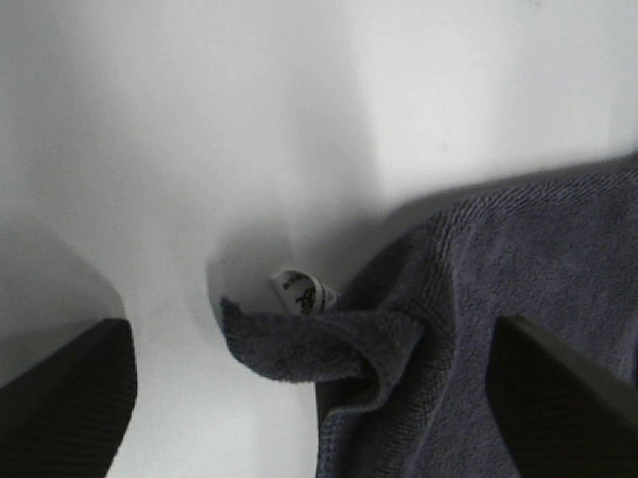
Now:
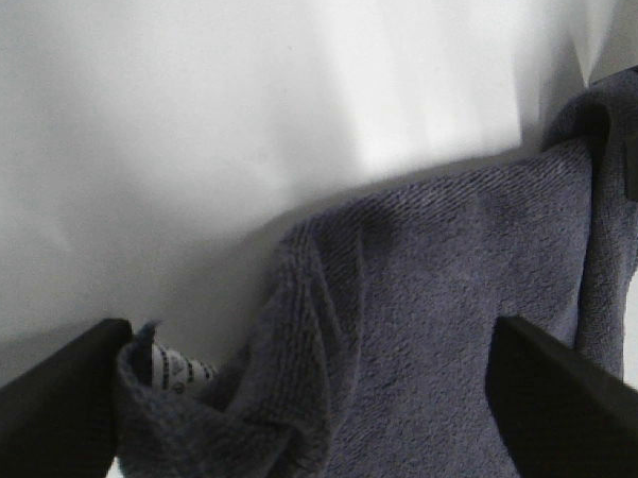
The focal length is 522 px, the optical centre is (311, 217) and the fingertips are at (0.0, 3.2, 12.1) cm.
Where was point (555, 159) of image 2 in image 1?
out of view
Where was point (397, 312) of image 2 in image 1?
[520, 288]
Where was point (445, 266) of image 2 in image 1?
[560, 254]
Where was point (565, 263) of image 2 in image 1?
out of view
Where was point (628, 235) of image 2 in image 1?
out of view
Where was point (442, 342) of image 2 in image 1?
[546, 319]
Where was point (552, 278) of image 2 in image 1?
out of view
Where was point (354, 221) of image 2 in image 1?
[507, 205]
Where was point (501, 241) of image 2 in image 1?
[604, 238]
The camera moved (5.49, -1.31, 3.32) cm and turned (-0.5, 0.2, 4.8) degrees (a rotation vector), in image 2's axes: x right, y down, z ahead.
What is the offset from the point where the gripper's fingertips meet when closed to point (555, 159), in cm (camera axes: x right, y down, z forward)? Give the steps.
In image 1: out of view, so can't triangulate
Depth ≈ 20.0 cm
Right of the camera = (x - centre x) · depth / focal length = (555 - 311) · 20.0 / 522 = 9.3 cm
Down from the camera = (y - centre y) · depth / focal length = (159 - 217) · 20.0 / 522 = -2.2 cm
Offset = (right, down, depth) - fingertips = (9.3, -2.2, 20.0) - (0.0, 3.2, 12.1) = (9.3, -5.4, 7.9) cm
Would the fingertips close on that exact spot? no
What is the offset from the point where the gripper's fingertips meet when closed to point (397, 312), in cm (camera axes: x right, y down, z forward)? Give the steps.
In image 1: (520, 288)
Lens distortion: small
Corrected for the turn = (520, 288) rotated by (0.5, -0.2, -4.8) degrees = (523, 266)
Shift in x = 523 - 397 = 126 px
Pixels from centre = 523 - 311 = 212 px
Depth = (focal length · move right - pixels from centre · move ahead) / shift = (522 · 5.49 - 212 · 3.32) / 126 = (2865.78 - 703.84) / 126 = 2161.94 / 126 = 17.2 cm
Right of the camera = (x - centre x) · depth / focal length = (397 - 311) · 17.2 / 522 = 2.8 cm
Down from the camera = (y - centre y) · depth / focal length = (312 - 217) · 17.2 / 522 = 3.1 cm
Offset = (right, down, depth) - fingertips = (2.8, 3.1, 17.2) - (0.0, 3.2, 12.1) = (2.8, -0.1, 5.1) cm
Would the fingertips close on that exact spot? no
